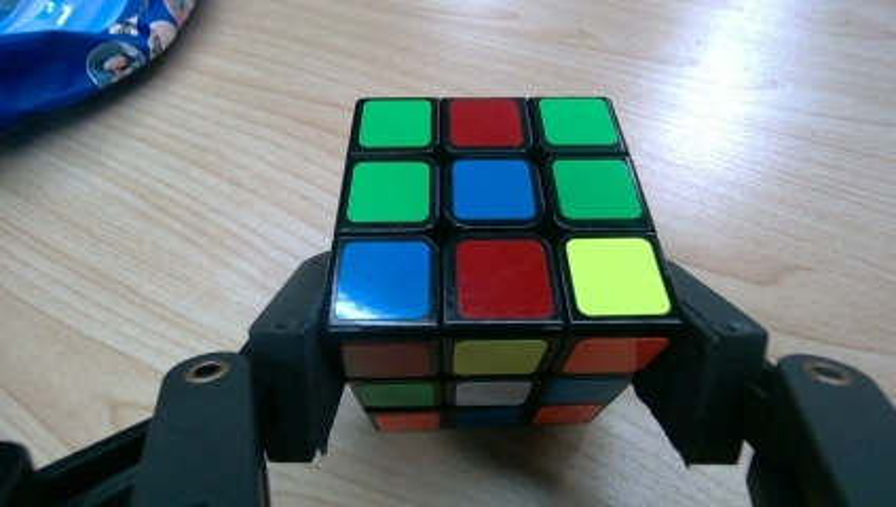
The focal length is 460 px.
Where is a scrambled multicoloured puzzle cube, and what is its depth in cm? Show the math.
Pixel: (501, 311)
Endpoints: (332, 264), (664, 264)
Apparent size = 664 - 332 = 332 px
Real size ≈ 5.1 cm
Distance from the camera = focal length × real size / apparent size = 460 × 5.1 / 332 = 7.1 cm
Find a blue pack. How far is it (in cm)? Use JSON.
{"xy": [77, 43], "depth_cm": 16.6}
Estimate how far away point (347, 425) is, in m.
0.116
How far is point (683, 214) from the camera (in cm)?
15.4
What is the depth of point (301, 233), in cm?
15.0
